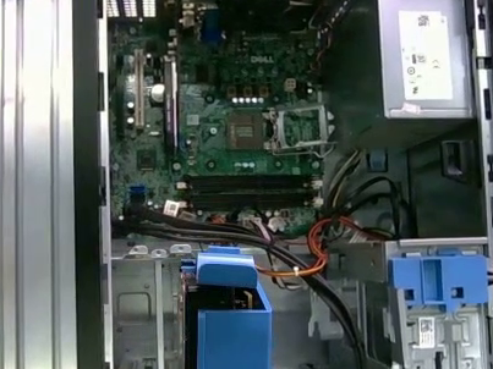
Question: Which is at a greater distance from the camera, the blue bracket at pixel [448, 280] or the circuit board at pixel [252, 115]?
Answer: the circuit board

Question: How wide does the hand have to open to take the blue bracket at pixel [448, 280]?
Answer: 4.2 cm

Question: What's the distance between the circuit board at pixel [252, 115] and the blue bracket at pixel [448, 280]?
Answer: 26.9 cm

